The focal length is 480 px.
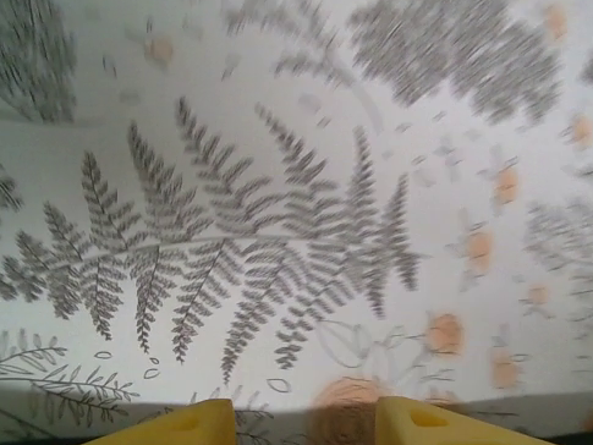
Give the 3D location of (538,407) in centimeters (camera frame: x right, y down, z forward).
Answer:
(11.5, 8.8, 22.0)

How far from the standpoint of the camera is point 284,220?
0.183 m

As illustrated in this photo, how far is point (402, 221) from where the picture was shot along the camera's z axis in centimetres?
20.3

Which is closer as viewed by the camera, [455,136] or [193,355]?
[193,355]

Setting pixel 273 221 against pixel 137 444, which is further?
pixel 273 221

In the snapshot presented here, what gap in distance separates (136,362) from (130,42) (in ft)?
0.364

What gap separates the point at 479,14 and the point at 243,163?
143mm

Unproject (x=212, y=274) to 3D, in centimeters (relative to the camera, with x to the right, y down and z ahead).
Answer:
(-3.0, 1.9, 17.1)

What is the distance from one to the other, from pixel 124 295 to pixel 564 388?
20.8 cm

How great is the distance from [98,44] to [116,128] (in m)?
0.030

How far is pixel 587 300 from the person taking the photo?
0.239 m

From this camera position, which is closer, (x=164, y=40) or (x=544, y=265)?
(x=164, y=40)

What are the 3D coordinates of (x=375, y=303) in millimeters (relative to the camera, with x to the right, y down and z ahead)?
(32, 33, 194)

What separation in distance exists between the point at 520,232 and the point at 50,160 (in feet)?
0.662

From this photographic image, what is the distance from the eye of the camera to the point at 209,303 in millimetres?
169

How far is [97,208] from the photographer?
15.9 cm

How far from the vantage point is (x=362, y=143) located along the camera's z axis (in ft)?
0.656

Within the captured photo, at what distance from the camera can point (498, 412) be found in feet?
0.691

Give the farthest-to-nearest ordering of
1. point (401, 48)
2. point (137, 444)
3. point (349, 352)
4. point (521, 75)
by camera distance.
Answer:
point (521, 75) → point (401, 48) → point (349, 352) → point (137, 444)

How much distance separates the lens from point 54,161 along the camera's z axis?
156 mm

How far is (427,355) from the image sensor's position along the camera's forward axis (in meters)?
0.200

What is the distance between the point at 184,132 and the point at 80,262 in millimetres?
57

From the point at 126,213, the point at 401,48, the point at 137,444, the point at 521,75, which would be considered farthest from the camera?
the point at 521,75
